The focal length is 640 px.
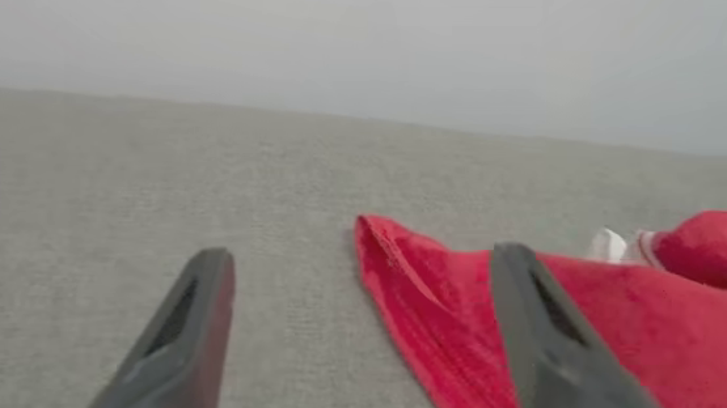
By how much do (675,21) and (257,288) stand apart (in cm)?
52.8

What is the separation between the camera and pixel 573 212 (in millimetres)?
350

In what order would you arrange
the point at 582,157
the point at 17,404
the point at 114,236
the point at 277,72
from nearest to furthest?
the point at 17,404 < the point at 114,236 < the point at 582,157 < the point at 277,72

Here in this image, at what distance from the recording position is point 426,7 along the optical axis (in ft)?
1.824

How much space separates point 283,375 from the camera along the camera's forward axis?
0.249 metres

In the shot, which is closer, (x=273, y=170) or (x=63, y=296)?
(x=63, y=296)

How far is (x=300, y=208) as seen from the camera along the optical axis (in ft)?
1.062

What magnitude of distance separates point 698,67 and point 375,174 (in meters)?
0.469

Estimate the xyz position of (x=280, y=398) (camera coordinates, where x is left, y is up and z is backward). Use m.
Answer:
(0.030, -0.072, -0.241)

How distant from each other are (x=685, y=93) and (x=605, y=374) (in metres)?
0.688

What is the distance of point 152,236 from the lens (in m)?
0.298

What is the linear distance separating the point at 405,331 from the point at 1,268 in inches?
6.81

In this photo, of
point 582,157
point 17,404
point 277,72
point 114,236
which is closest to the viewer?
point 17,404

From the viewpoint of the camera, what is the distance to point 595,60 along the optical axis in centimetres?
62.4

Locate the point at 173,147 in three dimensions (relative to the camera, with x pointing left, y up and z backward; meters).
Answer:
(0.106, 0.032, -0.358)

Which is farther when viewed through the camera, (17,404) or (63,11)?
(63,11)

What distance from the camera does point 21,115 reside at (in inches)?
14.54

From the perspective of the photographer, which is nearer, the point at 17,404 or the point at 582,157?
the point at 17,404

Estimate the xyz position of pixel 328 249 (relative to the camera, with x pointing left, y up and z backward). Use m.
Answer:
(0.016, -0.021, -0.302)

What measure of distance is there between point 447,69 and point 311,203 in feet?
1.043

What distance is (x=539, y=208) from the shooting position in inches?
13.67

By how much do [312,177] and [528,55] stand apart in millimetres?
344

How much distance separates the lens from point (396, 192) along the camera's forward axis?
0.343m
